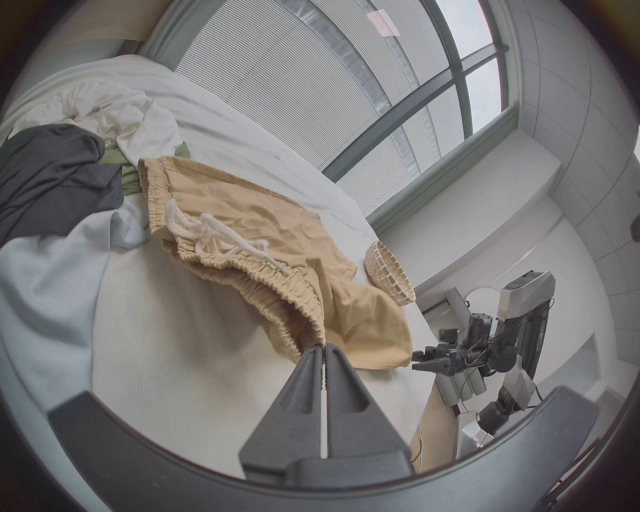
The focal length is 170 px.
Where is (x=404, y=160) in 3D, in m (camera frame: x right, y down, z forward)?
(0.835, -0.944, 1.461)

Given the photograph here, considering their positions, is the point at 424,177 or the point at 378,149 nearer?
the point at 378,149

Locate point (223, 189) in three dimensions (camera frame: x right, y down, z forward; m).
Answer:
(-0.167, -0.115, 0.264)

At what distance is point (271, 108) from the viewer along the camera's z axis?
0.880m

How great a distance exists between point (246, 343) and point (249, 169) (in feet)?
1.318

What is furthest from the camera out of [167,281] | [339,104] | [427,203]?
[427,203]

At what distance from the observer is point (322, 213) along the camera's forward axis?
618mm

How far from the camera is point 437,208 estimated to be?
176.5 cm

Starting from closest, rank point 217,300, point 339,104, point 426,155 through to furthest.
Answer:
1. point 217,300
2. point 339,104
3. point 426,155

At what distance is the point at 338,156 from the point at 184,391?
1.601 metres

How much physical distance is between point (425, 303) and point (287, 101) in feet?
9.146

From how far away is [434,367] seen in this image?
27.6 cm

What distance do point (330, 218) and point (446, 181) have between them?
1.894m

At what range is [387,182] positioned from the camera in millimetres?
1637

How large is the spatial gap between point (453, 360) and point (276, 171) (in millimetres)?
697

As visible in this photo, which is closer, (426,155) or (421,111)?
(421,111)

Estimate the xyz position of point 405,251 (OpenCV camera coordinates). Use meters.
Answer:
(1.011, -0.055, 1.917)

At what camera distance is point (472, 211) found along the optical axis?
4.918 feet

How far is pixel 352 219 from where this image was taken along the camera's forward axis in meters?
0.961

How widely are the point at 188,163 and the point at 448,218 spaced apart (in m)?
2.241

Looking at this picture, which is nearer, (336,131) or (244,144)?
(244,144)

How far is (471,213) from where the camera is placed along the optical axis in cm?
150.9

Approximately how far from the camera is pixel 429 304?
2.188m
